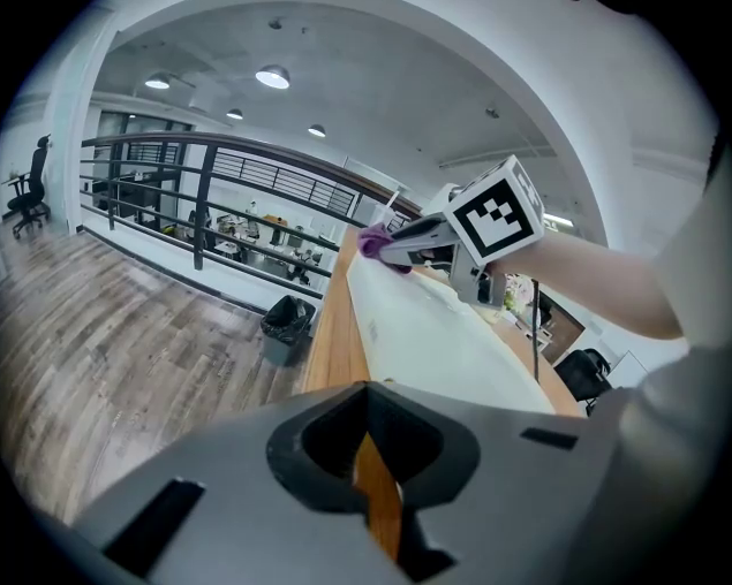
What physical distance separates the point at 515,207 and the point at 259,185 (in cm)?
109.5

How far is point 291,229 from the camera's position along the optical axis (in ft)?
2.97

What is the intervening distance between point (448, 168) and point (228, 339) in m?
6.65

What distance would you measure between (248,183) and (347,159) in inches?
211.91

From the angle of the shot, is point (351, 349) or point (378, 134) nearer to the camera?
point (351, 349)

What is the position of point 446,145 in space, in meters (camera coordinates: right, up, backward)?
(2.151, 3.912, -3.576)

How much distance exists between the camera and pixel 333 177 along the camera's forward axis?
0.79m

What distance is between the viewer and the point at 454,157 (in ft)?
12.87

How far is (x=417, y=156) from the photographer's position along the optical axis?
180.02 inches

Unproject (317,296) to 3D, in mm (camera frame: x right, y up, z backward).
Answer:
(-361, -30, -1270)

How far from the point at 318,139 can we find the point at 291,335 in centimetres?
619.3

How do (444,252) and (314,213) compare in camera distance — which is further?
(314,213)

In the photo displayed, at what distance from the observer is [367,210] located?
484.1 cm

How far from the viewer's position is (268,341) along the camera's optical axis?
0.78m

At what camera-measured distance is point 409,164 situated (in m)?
4.75

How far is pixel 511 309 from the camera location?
48.7cm

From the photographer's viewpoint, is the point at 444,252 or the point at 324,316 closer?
the point at 444,252

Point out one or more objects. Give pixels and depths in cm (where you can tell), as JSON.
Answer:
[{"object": "board", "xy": [446, 342]}, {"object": "cloth", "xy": [372, 242], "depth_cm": 24.9}]
